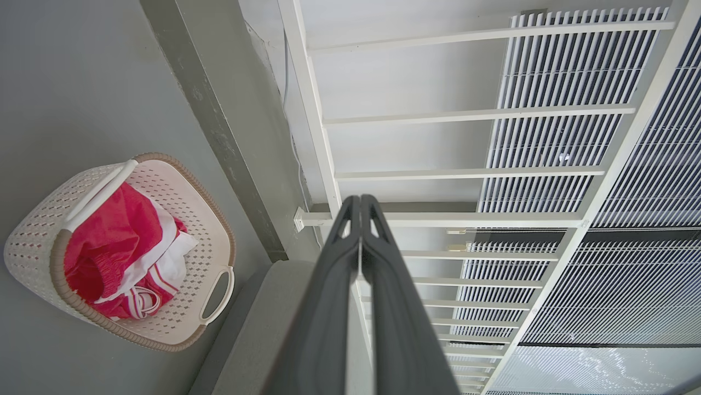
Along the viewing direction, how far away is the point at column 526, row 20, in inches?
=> 27.9
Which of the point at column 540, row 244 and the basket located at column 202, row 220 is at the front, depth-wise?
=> basket located at column 202, row 220
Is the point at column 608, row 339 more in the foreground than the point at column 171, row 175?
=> nope
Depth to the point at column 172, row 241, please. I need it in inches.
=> 19.1
